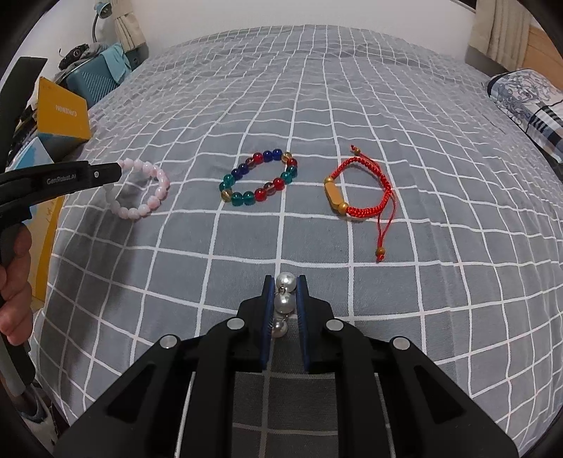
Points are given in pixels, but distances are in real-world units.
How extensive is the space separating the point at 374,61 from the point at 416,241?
2.254ft

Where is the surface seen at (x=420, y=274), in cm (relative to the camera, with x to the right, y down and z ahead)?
(9.4, 3.2, 13.0)

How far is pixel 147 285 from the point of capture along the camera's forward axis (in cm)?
13.6

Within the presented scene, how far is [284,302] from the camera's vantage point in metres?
0.12

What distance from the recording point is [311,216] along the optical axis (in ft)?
0.53

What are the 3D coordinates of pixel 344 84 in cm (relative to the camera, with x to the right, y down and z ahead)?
(11.5, -29.2, 35.4)

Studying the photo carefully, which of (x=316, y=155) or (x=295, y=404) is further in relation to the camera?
(x=316, y=155)

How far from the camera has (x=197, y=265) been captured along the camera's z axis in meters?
0.14

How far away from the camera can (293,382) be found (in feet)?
0.33

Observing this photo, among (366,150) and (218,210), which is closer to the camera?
(218,210)

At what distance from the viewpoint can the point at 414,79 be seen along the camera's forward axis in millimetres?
418

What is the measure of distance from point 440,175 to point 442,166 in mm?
20

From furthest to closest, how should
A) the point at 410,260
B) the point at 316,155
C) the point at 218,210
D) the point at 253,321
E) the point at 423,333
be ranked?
the point at 316,155 → the point at 218,210 → the point at 410,260 → the point at 423,333 → the point at 253,321

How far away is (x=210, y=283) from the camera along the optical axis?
0.14 metres

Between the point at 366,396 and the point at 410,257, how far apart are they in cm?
11.8

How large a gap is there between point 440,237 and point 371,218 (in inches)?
2.51

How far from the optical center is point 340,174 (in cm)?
18.5
